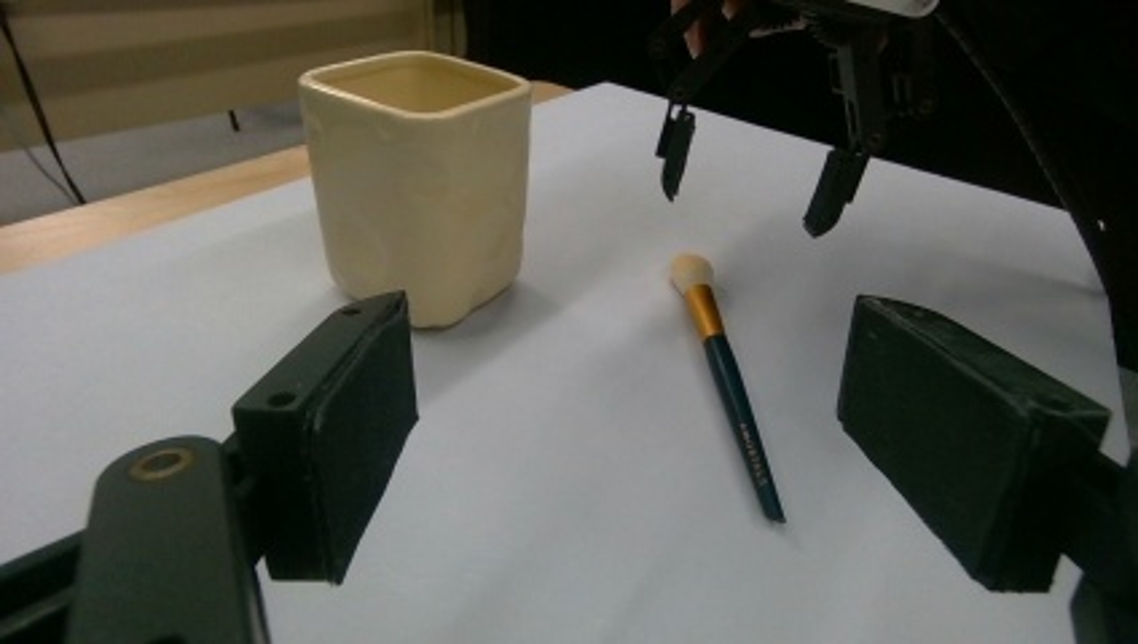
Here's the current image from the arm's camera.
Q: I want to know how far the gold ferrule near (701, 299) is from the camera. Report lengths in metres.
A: I'd estimate 0.321 metres.
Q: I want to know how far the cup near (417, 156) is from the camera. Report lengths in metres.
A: I'd estimate 0.232 metres.
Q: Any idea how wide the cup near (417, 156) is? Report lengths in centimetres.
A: Just about 9.7 centimetres.
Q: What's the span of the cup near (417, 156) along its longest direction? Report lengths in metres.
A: Around 0.140 metres long.
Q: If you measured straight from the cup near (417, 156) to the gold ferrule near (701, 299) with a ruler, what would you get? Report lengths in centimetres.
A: 16.9 centimetres or so.
